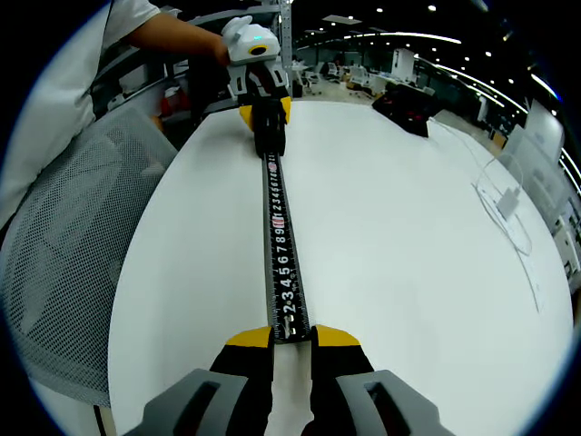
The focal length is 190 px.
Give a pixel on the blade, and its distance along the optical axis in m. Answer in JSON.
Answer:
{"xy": [280, 263], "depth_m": 0.151}

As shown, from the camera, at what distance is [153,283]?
143 mm

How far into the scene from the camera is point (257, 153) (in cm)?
26.7

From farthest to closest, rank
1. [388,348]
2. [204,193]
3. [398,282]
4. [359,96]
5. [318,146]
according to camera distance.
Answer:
[359,96], [318,146], [204,193], [398,282], [388,348]

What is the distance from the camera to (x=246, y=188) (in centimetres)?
22.3

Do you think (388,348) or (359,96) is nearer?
(388,348)

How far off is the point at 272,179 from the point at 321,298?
5.70 inches

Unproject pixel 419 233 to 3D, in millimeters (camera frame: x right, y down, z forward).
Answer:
(140, 3, 180)

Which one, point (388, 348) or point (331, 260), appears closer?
point (388, 348)

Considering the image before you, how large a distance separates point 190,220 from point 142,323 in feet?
0.404

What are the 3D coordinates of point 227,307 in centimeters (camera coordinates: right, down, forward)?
(-5.2, 6.0, 13.6)

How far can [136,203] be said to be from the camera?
0.741 feet

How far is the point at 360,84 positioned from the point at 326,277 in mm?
4774

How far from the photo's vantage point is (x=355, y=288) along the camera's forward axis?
14.6cm

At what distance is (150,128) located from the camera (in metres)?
0.253

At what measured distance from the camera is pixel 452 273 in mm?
147

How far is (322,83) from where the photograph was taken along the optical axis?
367.4cm

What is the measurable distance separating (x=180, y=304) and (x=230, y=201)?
0.125m
